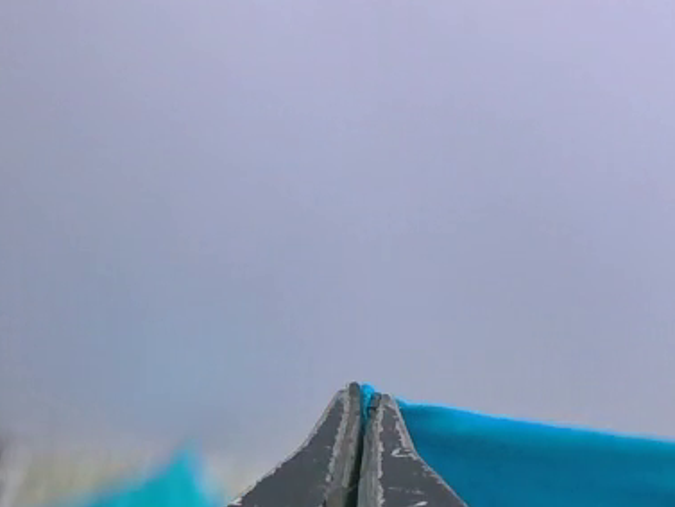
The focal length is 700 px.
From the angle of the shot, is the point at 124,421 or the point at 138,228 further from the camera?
the point at 124,421

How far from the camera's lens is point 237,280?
0.651 meters

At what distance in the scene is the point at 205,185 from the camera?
604mm

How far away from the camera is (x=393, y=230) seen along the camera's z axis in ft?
2.039

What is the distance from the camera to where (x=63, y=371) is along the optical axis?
0.708 meters

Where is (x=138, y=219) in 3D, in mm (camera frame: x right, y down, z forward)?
(-169, -28, 621)

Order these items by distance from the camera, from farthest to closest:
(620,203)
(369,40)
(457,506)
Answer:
(620,203) → (369,40) → (457,506)

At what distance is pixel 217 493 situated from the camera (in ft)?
2.243

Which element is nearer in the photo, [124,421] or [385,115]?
[385,115]

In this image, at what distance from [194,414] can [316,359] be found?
14.9 cm

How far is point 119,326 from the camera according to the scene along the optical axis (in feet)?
2.228

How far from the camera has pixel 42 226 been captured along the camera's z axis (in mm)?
628

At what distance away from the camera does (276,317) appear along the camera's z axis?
2.202 feet

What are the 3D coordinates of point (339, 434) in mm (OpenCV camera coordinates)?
(0, 30, 114)

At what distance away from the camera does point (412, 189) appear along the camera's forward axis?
0.601 metres

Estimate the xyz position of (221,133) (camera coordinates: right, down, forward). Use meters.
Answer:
(-0.092, -0.094, 0.582)

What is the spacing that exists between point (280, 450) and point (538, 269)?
0.343m

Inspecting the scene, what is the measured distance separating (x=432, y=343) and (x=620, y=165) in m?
0.240

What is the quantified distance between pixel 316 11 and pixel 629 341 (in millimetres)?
430

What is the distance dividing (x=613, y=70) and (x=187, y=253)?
15.24 inches

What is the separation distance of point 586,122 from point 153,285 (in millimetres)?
404

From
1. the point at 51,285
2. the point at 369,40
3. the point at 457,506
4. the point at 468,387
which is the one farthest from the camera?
the point at 468,387

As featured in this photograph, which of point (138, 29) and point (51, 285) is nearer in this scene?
point (138, 29)
